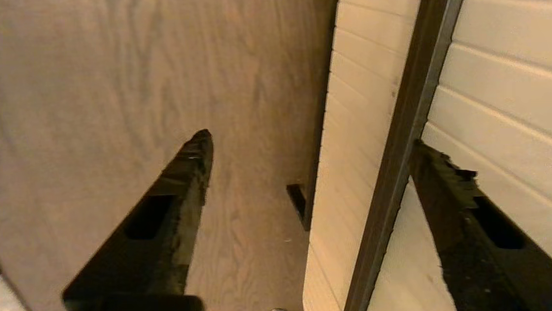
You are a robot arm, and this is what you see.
Q: farther from camera: point column 532, row 112 or point column 58, row 69?
(a) point column 532, row 112
(b) point column 58, row 69
A: b
Q: Range to point column 232, row 161?
(a) 333 mm
(b) 666 mm
(c) 942 mm
(d) 471 mm
A: d
Q: Estimate the distance that separates point column 440, row 292 and point column 232, row 161.
(a) 346 mm
(b) 595 mm
A: a
Q: From point column 532, row 112, how far is point column 58, row 69?
(a) 818 mm
(b) 423 mm
A: b
Q: Give the depth of point column 427, row 115 relative to the camera.
(a) 307 mm
(b) 169 mm
A: b
Q: depth check: point column 361, row 38 beyond point column 440, row 292?
(a) No
(b) Yes
A: b
